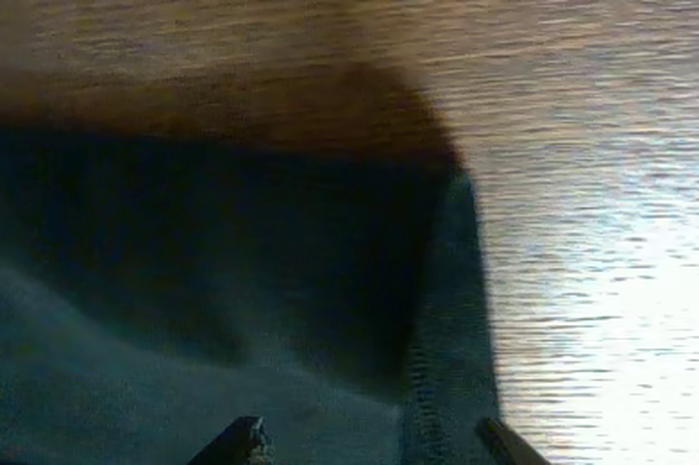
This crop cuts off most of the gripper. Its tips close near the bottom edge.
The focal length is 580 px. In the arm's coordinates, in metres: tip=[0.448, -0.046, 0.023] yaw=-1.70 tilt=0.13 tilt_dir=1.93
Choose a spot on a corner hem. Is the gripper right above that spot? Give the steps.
Corner hem: pixel (431, 362)
Where the gripper would land: (383, 342)
Offset right in the picture ≈ 0.010 m
Offset up in the picture ≈ -0.005 m
Picture right, in the arm's axes = (cos(yaw), sin(yaw)) = (cos(-1.70), sin(-1.70)) = (-0.129, -0.992)
Picture up, in the arm's axes = (-sin(yaw), cos(yaw)) = (0.992, -0.129)
Move = offset right × picture right + offset up × picture up = 0.010 × (-0.129, -0.992) + (-0.005) × (0.992, -0.129) = (-0.006, -0.009) m
New position = tip + move = (0.448, -0.046) + (-0.006, -0.009) = (0.442, -0.055) m
Length of the move = √((-0.006)² + (-0.009)²) = 0.011 m
Lined up (within 0.02 m)? 0.011 < 0.02, so yes
